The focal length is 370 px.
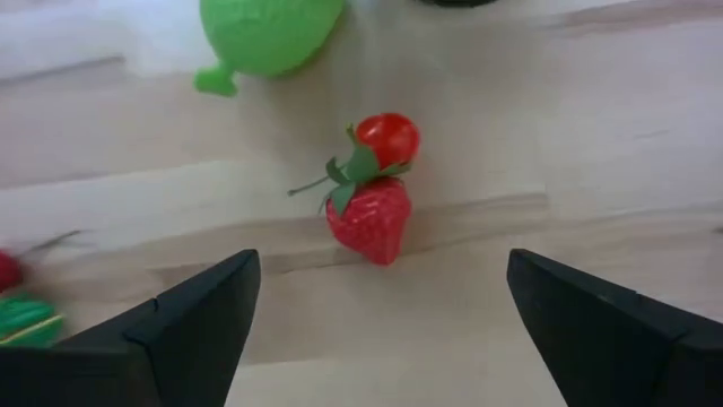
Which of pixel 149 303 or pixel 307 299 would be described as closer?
pixel 149 303

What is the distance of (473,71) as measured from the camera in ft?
0.513

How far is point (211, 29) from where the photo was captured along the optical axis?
128mm

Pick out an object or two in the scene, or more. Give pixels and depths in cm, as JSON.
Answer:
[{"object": "cherry tomato", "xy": [388, 138], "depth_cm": 13.7}, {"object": "strawberry", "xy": [369, 218], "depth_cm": 12.9}, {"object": "green fruit", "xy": [271, 27], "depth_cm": 12.8}]

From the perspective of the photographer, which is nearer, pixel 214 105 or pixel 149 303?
pixel 149 303

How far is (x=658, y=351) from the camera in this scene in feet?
0.204

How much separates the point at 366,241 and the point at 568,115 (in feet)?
0.326

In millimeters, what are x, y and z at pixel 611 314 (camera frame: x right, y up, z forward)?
(50, -22, 71)

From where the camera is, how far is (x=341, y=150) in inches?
6.23

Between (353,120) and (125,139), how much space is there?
0.105 m

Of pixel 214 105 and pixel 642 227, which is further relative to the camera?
pixel 214 105

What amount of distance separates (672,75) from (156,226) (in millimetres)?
228

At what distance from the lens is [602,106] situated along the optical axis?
0.492 ft

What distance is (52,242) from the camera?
0.545ft

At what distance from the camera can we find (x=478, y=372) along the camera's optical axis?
14.4 centimetres

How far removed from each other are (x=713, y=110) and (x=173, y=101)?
9.00 inches

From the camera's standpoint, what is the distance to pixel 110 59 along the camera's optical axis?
173 millimetres

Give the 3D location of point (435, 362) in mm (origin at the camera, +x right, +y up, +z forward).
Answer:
(31, -64, 146)
